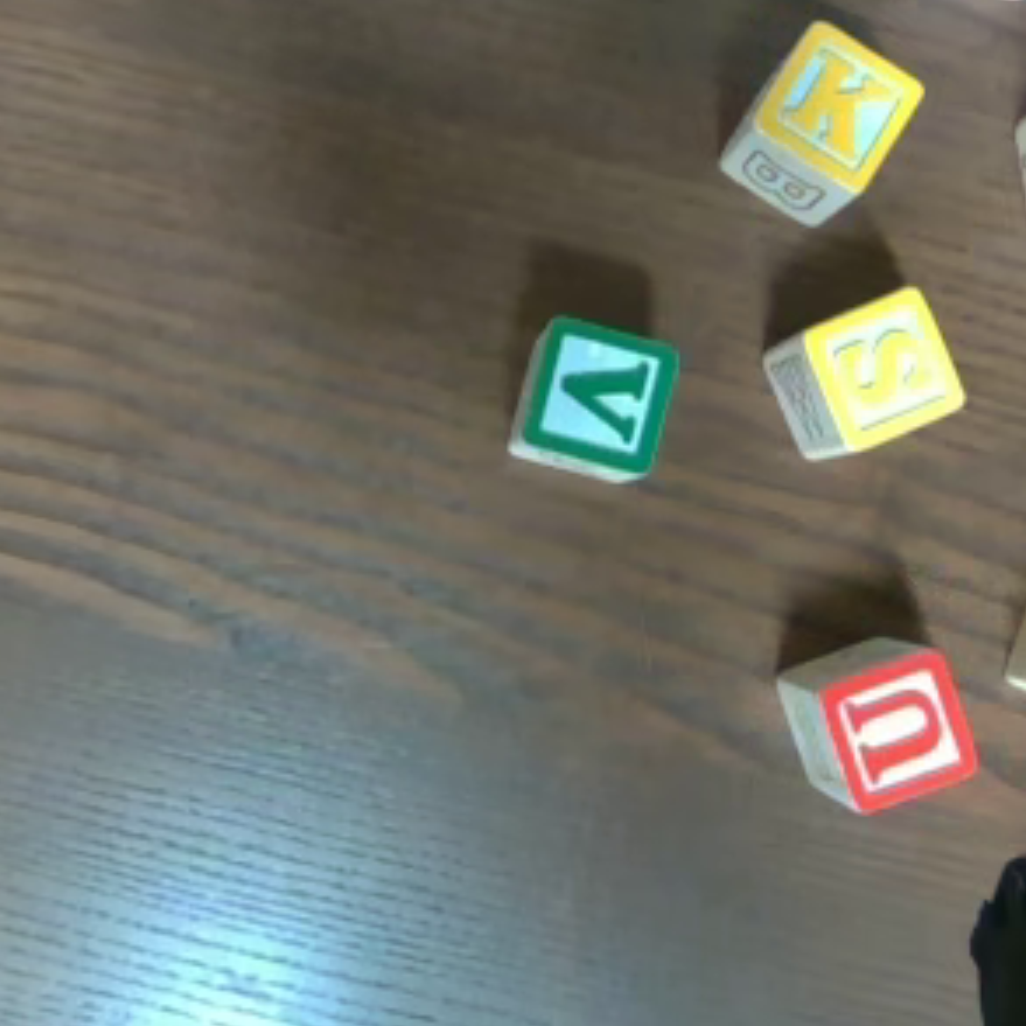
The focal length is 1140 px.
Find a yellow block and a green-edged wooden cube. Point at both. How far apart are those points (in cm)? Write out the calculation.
Yellow block: pixel (838, 106), depth ≈ 26.0 cm
Green-edged wooden cube: pixel (604, 369), depth ≈ 25.7 cm
Offset across the image ≈ 8.2 cm
Depth offset = 26.0 - 25.7 = 0.3 cm
Straight-line distance = √(offset across the image² + depth offset²) = √(8.2² + 0.3²) = 8.2 cm
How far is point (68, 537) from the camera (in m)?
0.284
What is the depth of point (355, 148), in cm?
28.8
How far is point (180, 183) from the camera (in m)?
0.287
